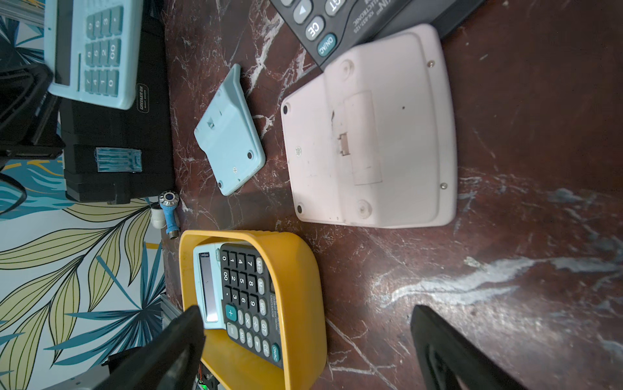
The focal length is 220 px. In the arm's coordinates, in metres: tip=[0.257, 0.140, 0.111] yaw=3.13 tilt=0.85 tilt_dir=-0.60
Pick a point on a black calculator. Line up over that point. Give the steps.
Black calculator: at (250, 298)
Where the gripper would land: (398, 258)
Gap right in the image ~ -0.158 m
Gap up in the image ~ -0.072 m
Image right, in the arm's axes = (cos(yaw), sin(yaw)) = (cos(3.13), sin(3.13)) = (-1.000, 0.012)
Image up, in the arm's axes = (-sin(yaw), cos(yaw)) = (-0.012, -1.000)
Move = gap right * image right + gap up * image up = -0.158 * (-1.000, 0.012) + (-0.072) * (-0.012, -1.000) = (0.159, 0.070) m
New position = tip + move = (0.257, 0.140) + (0.159, 0.070) = (0.416, 0.210) m
Distance to move = sqrt(0.159**2 + 0.070**2) = 0.174 m
Lined up before moving (within 0.02 m)? 0.174 >= 0.02, so no
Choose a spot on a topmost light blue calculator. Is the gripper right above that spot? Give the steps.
Topmost light blue calculator: at (91, 35)
Where the gripper would land: (398, 258)
Gap right in the image ~ -0.206 m
Gap up in the image ~ 0.173 m
Image right, in the arm's axes = (cos(yaw), sin(yaw)) = (cos(3.13), sin(3.13)) = (-1.000, 0.012)
Image up, in the arm's axes = (-sin(yaw), cos(yaw)) = (-0.012, -1.000)
Move = gap right * image right + gap up * image up = -0.206 * (-1.000, 0.012) + 0.173 * (-0.012, -1.000) = (0.204, -0.175) m
New position = tip + move = (0.257, 0.140) + (0.204, -0.175) = (0.461, -0.035) m
Distance to move = sqrt(0.204**2 + (-0.175)**2) = 0.269 m
Lined up (within 0.02 m)? 0.269 >= 0.02, so no
